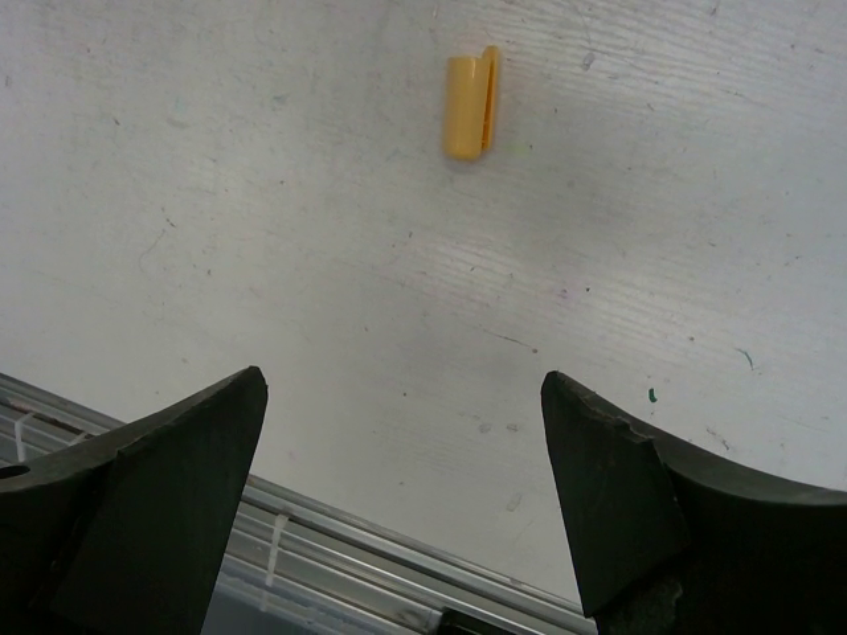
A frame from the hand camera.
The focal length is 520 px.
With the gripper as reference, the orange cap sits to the right.
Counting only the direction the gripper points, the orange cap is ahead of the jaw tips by 12 cm.
